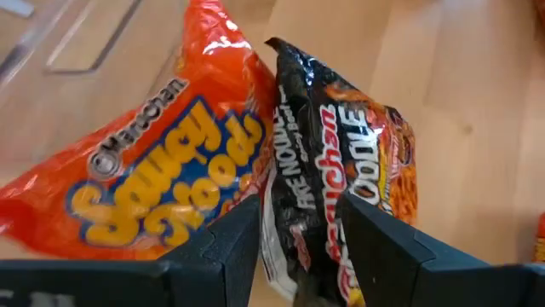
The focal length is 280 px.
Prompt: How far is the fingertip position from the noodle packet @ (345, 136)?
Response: About 4.2 cm

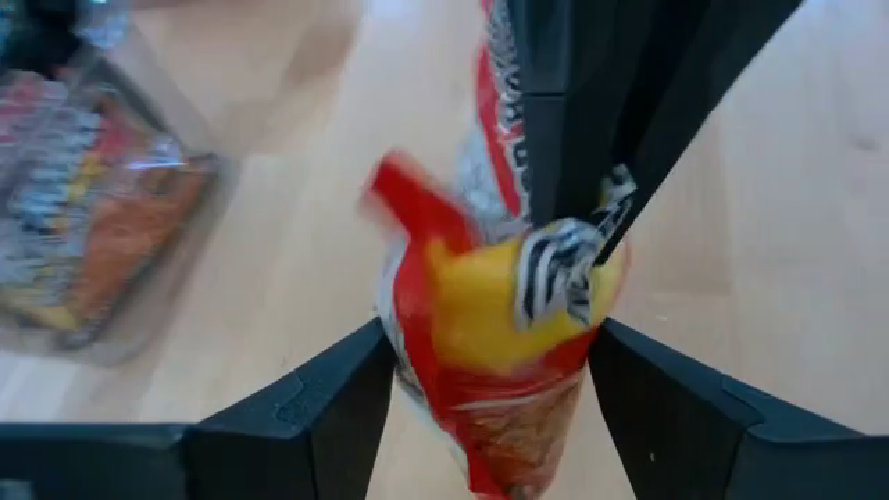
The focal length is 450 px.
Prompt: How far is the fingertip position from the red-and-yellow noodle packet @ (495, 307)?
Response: About 3.4 cm

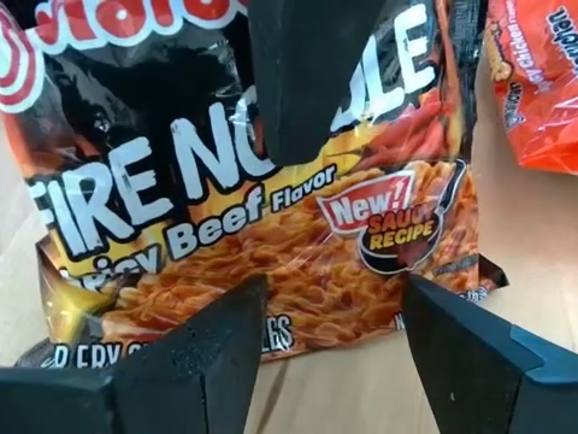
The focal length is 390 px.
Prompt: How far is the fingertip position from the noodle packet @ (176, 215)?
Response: About 4.8 cm

